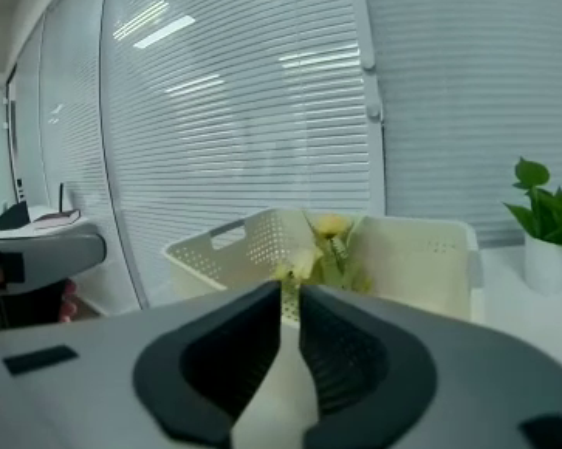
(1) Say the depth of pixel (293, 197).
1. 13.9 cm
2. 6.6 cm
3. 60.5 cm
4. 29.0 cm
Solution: 3
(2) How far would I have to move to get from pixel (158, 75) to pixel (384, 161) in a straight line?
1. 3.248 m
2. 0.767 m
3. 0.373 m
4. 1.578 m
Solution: 2
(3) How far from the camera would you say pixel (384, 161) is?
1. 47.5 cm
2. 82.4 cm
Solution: 1
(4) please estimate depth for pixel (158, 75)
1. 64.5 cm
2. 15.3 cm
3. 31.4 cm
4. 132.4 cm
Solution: 1
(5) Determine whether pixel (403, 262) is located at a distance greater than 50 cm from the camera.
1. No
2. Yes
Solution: 1
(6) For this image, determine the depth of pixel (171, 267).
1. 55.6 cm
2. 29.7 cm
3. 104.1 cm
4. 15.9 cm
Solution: 2
